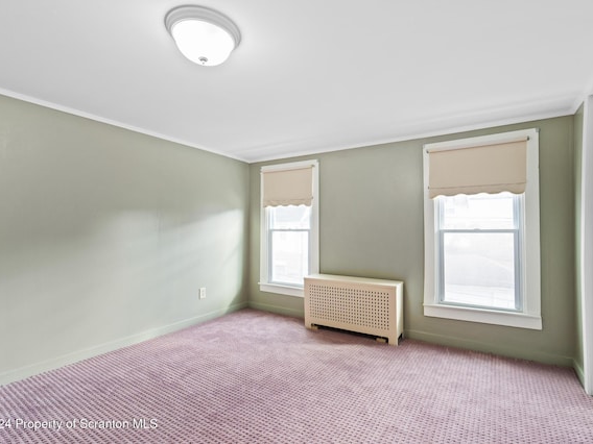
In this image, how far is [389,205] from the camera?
145 inches

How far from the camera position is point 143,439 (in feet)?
6.33

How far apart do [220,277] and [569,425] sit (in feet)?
12.3

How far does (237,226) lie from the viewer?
15.5 feet

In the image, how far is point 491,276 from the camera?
10.2 ft

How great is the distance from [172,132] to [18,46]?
1.71m

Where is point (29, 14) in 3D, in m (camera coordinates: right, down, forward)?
(-1.34, -1.05, 1.66)

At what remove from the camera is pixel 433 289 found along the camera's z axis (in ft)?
11.1

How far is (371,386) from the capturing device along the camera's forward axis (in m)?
2.49

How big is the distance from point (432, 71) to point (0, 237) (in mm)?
3472

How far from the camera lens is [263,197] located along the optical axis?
474 cm

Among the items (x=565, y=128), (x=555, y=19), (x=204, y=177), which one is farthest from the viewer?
(x=204, y=177)

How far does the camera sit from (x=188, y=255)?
4.01m

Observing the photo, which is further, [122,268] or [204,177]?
[204,177]

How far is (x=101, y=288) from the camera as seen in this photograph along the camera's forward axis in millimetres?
3179

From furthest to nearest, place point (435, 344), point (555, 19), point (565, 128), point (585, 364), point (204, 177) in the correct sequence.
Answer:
point (204, 177), point (435, 344), point (565, 128), point (585, 364), point (555, 19)

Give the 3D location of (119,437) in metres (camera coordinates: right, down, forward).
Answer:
(-1.06, 1.29, 1.96)

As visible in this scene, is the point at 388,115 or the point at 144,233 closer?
the point at 388,115

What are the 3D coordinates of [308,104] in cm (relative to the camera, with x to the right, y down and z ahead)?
(11, -103, 280)

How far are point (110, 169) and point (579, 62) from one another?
3.94 m

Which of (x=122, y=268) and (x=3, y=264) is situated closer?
(x=3, y=264)

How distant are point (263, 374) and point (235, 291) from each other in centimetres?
207

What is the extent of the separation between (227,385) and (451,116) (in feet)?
10.1
